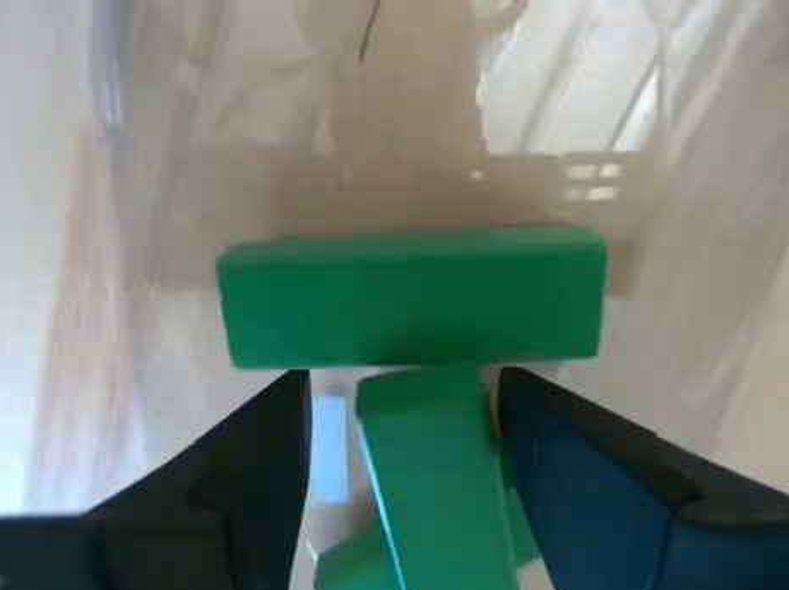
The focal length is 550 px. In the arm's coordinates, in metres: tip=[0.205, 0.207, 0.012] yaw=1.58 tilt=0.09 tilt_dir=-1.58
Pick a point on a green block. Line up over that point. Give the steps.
Green block: at (483, 296)
Spot straight below the gripper: (403, 396)
Offset right in the picture: about 0.012 m
Offset up in the picture: about 0.023 m
Picture right, in the arm's axes = (cos(yaw), sin(yaw)) = (cos(1.58), sin(1.58)) = (-0.009, 1.000)
Picture up, in the arm's axes = (-sin(yaw), cos(yaw)) = (-1.000, -0.009)
Move = offset right * picture right + offset up * picture up = 0.012 * (-0.009, 1.000) + 0.023 * (-1.000, -0.009) = (-0.023, 0.012) m
Goal = tip + move = (0.205, 0.207) + (-0.023, 0.012) = (0.182, 0.219) m
Length of the move = sqrt((-0.023)^2 + 0.012^2) = 0.026 m
Already lined up (within 0.02 m)? 0.026 >= 0.02, so no
